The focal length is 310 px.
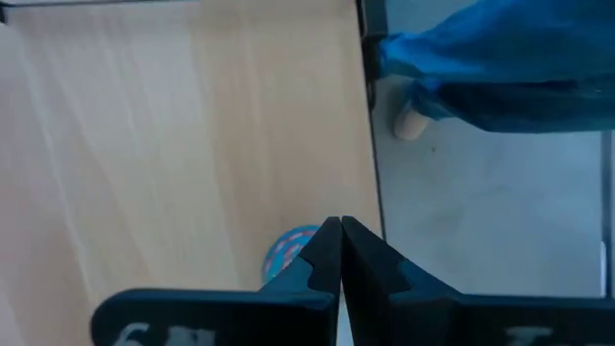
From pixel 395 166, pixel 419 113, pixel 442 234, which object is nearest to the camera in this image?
pixel 419 113

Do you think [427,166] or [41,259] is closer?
[41,259]

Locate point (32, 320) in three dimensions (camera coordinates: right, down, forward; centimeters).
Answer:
(-16.3, 8.5, 18.0)

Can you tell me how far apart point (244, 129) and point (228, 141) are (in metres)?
0.01

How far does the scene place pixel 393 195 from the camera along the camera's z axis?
1239mm

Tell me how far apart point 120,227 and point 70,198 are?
3.1 cm

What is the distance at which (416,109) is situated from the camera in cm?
105.3

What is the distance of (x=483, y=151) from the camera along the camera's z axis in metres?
1.33

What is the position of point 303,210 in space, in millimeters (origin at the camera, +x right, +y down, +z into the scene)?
(-5, 24, 214)

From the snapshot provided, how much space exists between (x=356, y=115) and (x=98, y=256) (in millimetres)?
186

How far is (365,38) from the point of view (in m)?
0.31

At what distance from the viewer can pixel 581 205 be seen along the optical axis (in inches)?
59.39

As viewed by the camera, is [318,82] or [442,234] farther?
[442,234]

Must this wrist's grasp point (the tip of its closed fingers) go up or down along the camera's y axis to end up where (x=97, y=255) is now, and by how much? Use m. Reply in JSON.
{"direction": "down", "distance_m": 0.029}

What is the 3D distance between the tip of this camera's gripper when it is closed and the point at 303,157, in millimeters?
106

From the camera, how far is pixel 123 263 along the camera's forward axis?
0.19 metres

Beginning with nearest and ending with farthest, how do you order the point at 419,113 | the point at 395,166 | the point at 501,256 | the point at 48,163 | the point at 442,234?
the point at 48,163, the point at 419,113, the point at 395,166, the point at 442,234, the point at 501,256

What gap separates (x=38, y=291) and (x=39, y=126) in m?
0.10

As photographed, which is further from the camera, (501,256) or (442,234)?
(501,256)

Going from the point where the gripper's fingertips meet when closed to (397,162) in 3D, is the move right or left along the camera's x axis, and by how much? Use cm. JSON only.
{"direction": "right", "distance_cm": 33.5}

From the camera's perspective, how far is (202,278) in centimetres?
20.3

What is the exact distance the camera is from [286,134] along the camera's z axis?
8.09 inches

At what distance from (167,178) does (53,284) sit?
0.09m

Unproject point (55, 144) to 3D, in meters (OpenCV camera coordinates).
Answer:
(-0.143, -0.017, 0.173)

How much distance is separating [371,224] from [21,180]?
0.706 feet

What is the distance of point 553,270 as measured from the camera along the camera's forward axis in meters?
1.54

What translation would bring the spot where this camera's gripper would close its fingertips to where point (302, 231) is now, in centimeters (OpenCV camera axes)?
(-1.6, 1.9, 10.4)
